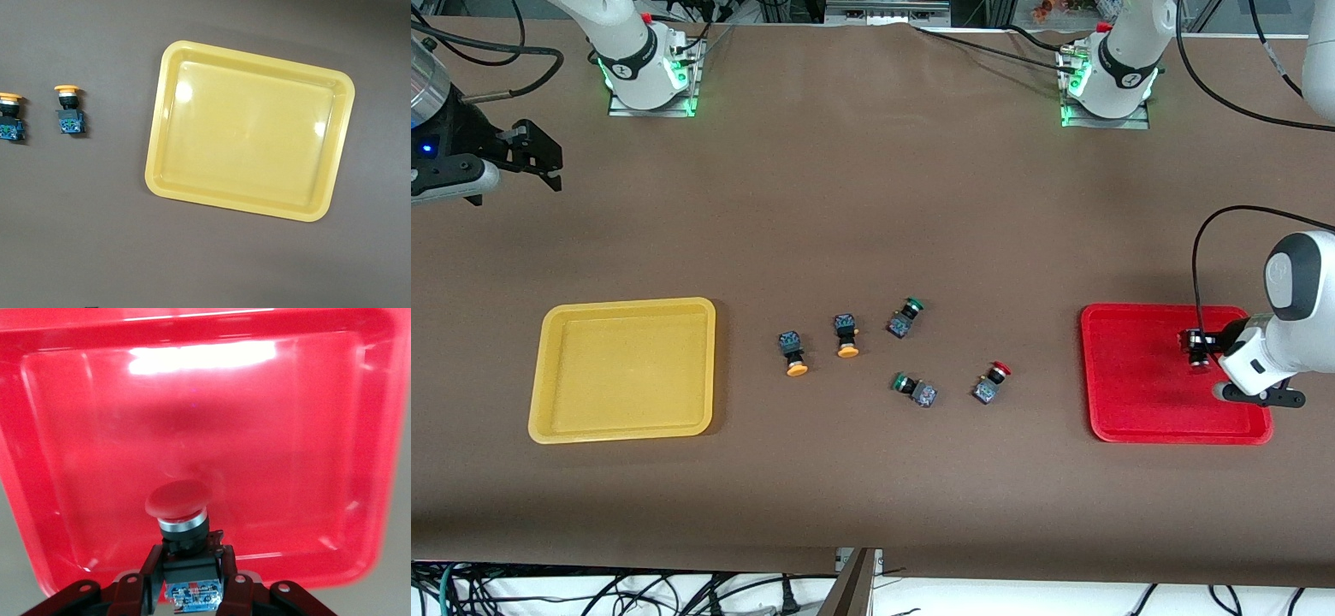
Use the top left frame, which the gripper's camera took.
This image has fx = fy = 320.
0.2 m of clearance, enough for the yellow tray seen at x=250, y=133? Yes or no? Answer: no
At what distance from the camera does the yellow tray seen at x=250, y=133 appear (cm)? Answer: ~57.7 cm
